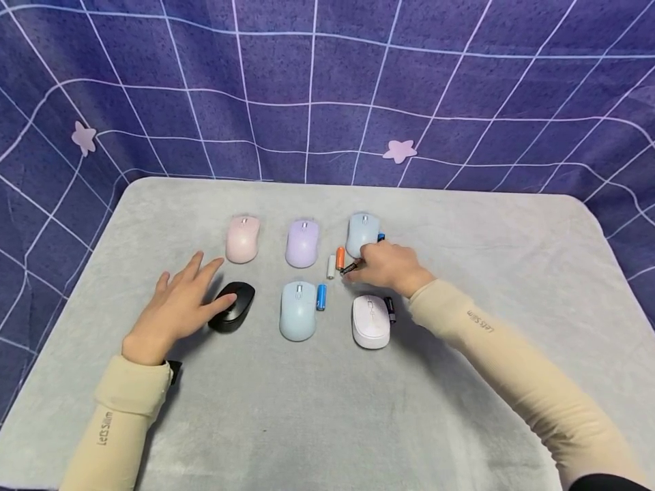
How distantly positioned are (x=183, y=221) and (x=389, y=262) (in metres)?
0.422

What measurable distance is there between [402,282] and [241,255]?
29.8 centimetres

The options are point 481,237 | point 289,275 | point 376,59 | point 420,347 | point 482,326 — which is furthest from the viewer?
point 481,237

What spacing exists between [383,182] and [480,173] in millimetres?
194

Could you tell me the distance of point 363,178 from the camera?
2.321 ft

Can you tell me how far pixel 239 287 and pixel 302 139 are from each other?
31.6 cm

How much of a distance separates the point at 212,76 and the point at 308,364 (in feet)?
1.711

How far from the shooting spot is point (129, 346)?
1.244 feet

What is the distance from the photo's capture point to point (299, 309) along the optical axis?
529 millimetres

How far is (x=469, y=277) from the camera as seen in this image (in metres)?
0.610

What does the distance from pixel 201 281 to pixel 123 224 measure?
307mm

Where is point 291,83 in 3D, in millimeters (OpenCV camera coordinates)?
(-55, -277, 500)

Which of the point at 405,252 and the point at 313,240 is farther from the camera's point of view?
the point at 313,240

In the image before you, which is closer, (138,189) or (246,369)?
(246,369)

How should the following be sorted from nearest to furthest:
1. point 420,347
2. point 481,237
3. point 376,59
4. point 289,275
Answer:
1. point 376,59
2. point 420,347
3. point 289,275
4. point 481,237

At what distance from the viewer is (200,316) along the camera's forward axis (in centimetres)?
43.5

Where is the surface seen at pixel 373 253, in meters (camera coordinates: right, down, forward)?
(0.072, 0.014, 0.511)

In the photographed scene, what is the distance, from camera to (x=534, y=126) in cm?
58.0

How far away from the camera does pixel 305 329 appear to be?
52.1 cm

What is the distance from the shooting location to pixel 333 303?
0.558 meters

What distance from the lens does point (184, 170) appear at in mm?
702

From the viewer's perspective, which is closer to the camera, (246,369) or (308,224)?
(246,369)

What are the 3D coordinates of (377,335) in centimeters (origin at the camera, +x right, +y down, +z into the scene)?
(7.8, 15.8, 51.4)
